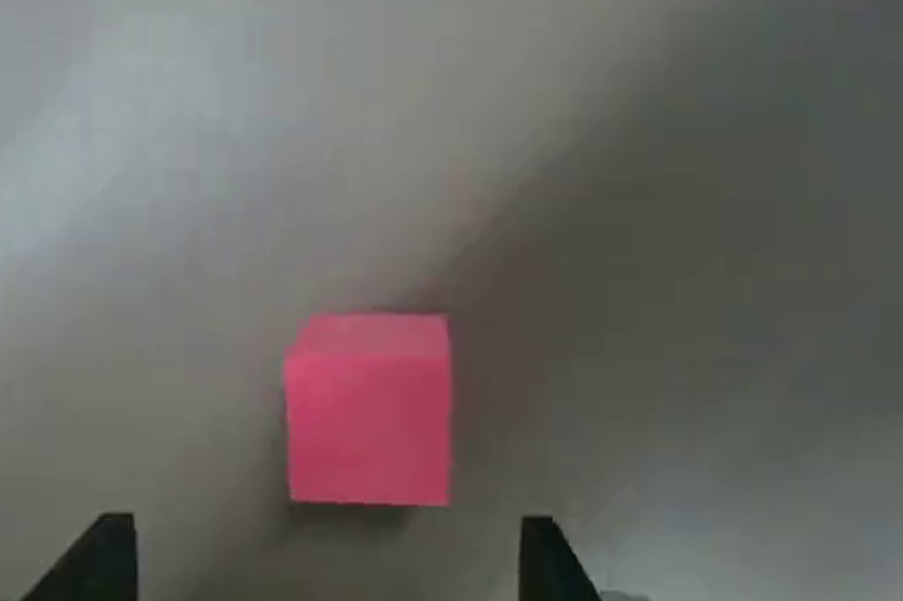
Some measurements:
How should I move — left/right, up/down — so the gripper aims at the red block in centimetres? Answer in JSON. Positive means right and down.
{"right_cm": 0.8, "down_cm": -1.2}
Along the gripper's forward direction, how far do the fingertips have left to the red block in centimetres? Answer in JSON.
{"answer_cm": 7.5}
